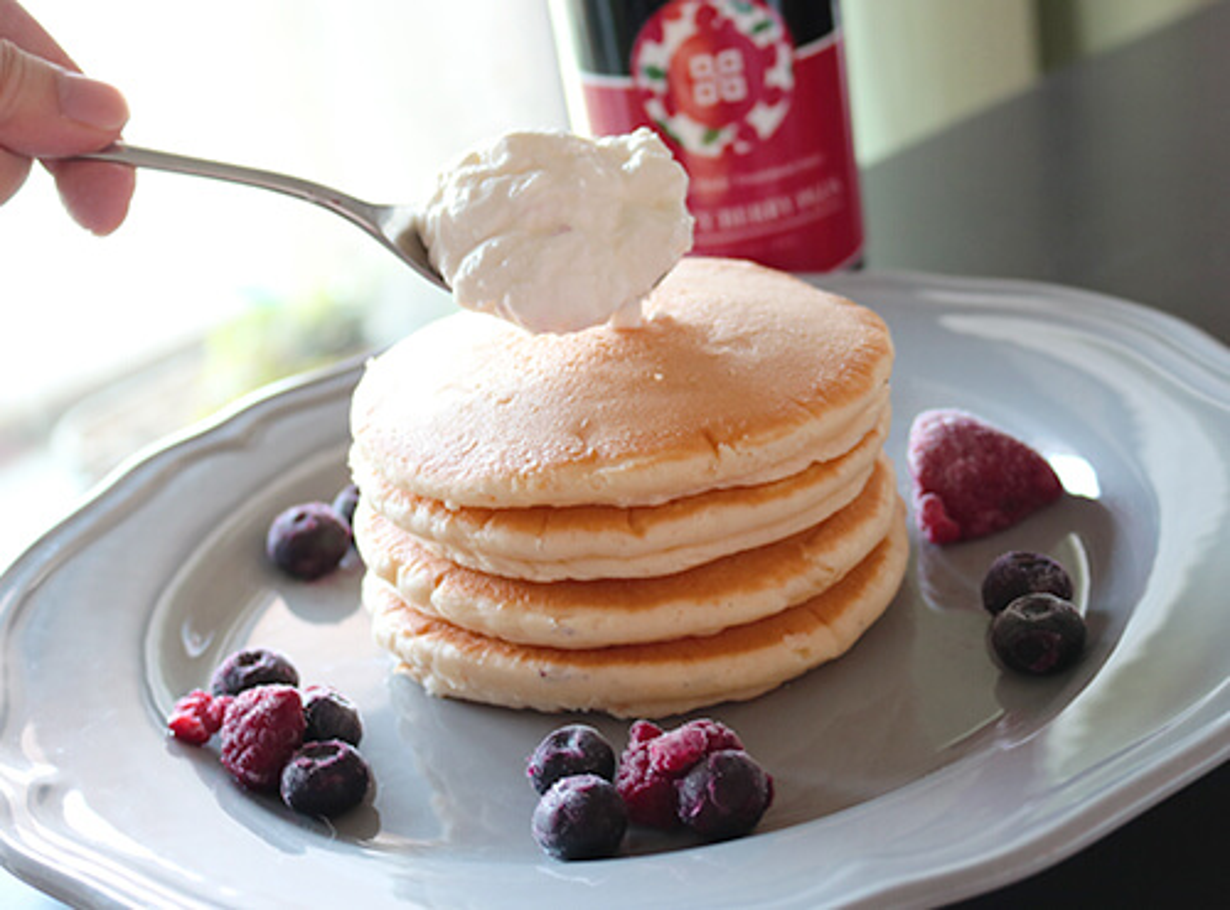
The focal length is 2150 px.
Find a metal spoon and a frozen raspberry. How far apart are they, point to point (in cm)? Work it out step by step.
Metal spoon: at (325, 197), depth: about 40.6 cm
Frozen raspberry: at (972, 478), depth: about 41.4 cm
Difference in the image plane: about 13.4 cm
Depth difference = 41.4 - 40.6 = 0.8 cm
Total distance = sqrt(difference in the image plane^2 + depth difference^2) = sqrt(13.4^2 + 0.8^2) = 13.4 cm
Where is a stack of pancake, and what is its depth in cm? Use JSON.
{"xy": [633, 495], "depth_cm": 36.8}
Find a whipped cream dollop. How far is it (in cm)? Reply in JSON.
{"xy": [559, 227], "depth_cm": 38.5}
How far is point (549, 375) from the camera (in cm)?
39.0
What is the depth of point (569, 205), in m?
0.384
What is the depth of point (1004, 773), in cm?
32.8
